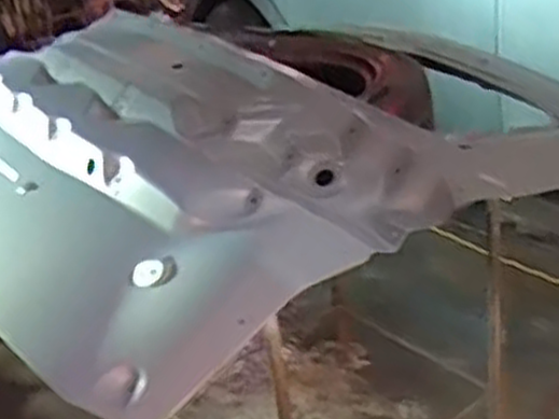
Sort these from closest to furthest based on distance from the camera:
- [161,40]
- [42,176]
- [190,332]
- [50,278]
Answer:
[190,332]
[50,278]
[42,176]
[161,40]

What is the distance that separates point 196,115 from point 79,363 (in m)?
0.451

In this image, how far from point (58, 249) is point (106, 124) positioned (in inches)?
10.44

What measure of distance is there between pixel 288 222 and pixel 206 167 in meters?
0.188

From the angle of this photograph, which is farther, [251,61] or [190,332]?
[251,61]

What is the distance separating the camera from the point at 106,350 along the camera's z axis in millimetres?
1117

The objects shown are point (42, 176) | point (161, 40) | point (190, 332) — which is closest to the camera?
point (190, 332)

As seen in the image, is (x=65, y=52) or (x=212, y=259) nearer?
(x=212, y=259)

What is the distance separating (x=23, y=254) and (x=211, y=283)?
32.4cm

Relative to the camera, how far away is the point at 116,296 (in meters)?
1.168

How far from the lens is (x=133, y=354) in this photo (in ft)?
3.617

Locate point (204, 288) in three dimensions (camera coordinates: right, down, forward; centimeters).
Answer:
(-9.6, 10.2, 112.8)

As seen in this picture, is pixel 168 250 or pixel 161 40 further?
pixel 161 40

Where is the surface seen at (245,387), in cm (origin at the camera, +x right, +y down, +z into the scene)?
(-9.8, 51.3, 250.0)

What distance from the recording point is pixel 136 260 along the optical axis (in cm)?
119.4

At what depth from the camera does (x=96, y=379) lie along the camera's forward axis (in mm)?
1096

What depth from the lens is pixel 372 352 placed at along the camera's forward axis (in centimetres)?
262.2

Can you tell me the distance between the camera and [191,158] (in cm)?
130.2

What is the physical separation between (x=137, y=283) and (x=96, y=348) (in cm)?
9.9

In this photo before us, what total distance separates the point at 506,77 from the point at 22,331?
108.1 centimetres

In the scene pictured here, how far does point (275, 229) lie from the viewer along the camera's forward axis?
1.161 meters

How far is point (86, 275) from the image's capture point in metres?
1.205

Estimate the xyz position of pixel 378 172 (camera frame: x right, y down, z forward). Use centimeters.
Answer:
(14.7, -5.5, 127.8)
